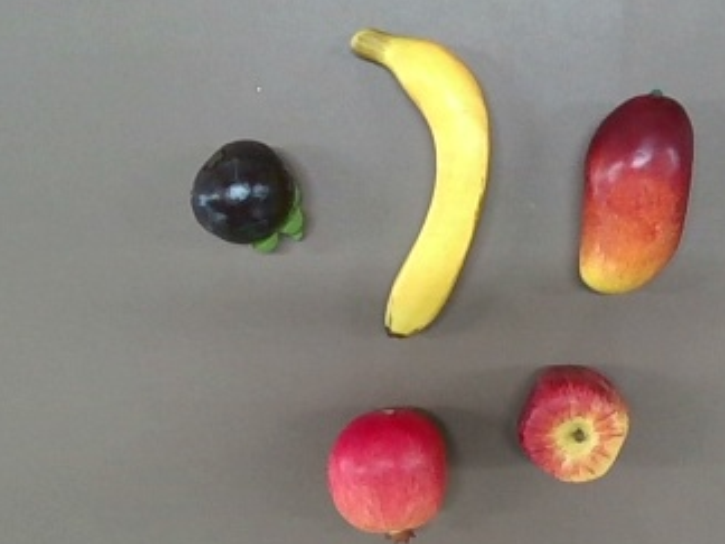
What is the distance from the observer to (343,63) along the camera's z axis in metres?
0.547

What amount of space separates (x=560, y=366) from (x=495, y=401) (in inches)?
1.97

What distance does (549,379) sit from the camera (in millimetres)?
542

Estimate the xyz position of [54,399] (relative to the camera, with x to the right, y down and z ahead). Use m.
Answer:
(-0.208, 0.087, 0.621)

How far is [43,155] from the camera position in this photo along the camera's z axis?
586mm

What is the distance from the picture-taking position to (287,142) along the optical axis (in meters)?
0.562

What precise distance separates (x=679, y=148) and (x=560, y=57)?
96 mm

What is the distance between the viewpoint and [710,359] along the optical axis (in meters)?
0.550

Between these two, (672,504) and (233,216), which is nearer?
(233,216)

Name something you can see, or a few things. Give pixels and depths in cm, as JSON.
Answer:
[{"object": "apple", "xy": [576, 419], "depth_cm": 51.4}]

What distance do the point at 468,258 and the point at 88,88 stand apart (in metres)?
0.264

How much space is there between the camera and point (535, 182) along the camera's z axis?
1.787 ft

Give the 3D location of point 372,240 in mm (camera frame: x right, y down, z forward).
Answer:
(8, -20, 567)

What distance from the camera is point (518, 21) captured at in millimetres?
527

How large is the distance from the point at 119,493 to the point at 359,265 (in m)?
0.238

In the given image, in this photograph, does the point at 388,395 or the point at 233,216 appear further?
the point at 388,395

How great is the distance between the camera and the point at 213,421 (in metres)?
0.609

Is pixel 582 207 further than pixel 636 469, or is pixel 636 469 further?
pixel 636 469
